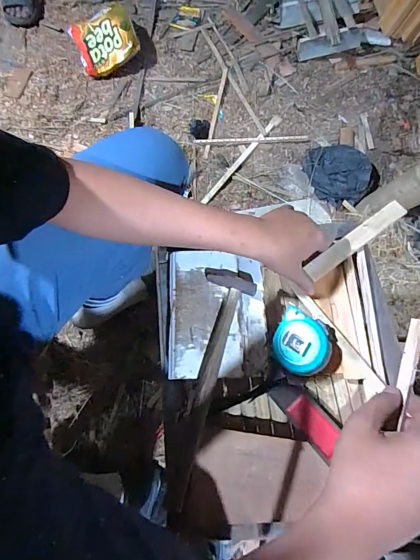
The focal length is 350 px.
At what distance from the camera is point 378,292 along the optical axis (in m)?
0.540

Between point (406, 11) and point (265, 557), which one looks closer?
point (265, 557)

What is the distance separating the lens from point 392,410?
34.7cm

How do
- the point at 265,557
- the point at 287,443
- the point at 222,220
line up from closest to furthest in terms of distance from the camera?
the point at 265,557 → the point at 222,220 → the point at 287,443

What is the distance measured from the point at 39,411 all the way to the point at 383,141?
3.992ft

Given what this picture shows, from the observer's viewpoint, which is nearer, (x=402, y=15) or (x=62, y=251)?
(x=62, y=251)

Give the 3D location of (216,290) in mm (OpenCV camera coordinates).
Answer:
(9, 10, 504)

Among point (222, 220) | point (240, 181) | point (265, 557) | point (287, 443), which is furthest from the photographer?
point (240, 181)

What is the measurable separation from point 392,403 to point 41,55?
4.487 feet

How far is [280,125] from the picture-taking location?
1.052 metres

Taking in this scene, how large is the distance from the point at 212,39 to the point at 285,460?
129.9 cm

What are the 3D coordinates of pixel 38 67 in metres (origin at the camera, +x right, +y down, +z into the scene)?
(-0.572, -0.712, 1.072)

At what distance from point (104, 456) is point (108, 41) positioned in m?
1.159

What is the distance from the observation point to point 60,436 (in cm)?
82.9

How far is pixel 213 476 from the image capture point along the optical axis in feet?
1.578

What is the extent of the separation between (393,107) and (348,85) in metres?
0.166

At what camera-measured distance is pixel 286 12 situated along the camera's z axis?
44.68 inches

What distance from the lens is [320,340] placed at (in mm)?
476

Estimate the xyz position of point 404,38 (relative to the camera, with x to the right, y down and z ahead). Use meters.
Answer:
(0.717, -0.891, 1.166)

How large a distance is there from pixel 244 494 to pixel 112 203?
38.8cm

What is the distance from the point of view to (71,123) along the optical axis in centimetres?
102.9

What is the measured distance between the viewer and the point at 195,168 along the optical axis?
3.396ft

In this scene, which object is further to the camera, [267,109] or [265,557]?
[267,109]
